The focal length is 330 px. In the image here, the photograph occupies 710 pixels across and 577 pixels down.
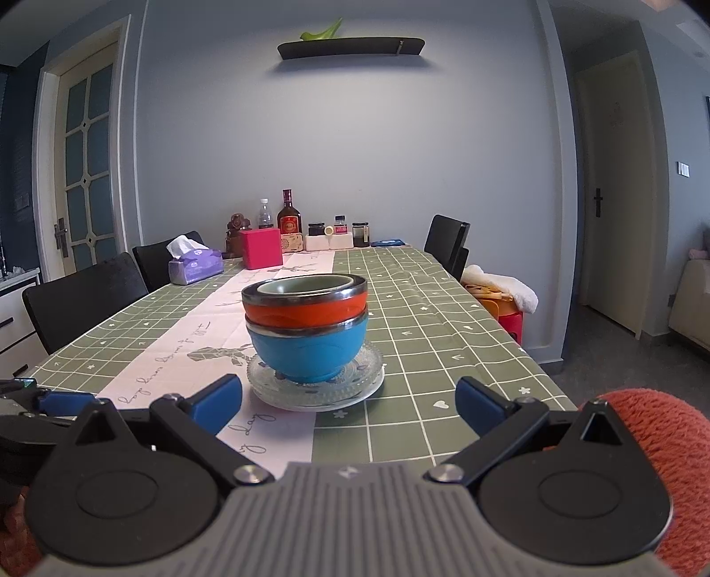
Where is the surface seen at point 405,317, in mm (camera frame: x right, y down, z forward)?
(97, 32, 573)

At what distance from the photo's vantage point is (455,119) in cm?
127.5

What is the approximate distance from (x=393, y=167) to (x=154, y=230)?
1.157 meters

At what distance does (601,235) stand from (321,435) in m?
2.995

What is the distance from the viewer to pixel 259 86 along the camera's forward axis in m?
1.220

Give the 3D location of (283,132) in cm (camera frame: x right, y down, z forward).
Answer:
(-28.3, -71.1, 128.6)

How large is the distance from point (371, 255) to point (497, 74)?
43.56 inches

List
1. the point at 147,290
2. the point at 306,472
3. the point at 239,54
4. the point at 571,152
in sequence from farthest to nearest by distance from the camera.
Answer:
the point at 571,152 → the point at 239,54 → the point at 147,290 → the point at 306,472

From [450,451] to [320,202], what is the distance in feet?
4.118

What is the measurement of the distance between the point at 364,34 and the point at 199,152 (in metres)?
0.928

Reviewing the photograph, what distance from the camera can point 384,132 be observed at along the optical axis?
129.5 cm

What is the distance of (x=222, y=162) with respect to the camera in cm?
131.3

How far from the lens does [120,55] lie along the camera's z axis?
1075mm

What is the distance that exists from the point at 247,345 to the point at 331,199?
39.73 inches

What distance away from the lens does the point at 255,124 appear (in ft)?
4.171

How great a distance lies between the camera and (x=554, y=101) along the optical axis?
3.995 feet

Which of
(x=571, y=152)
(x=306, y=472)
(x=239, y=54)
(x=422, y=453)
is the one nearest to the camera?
(x=306, y=472)

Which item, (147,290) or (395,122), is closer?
(147,290)

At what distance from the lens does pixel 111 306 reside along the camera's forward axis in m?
0.689

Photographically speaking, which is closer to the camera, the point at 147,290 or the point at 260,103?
the point at 147,290

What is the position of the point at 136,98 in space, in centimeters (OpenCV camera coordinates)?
(-107.4, -100.8, 119.3)

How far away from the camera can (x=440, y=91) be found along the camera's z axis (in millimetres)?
1237

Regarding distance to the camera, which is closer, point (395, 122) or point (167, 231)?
point (395, 122)
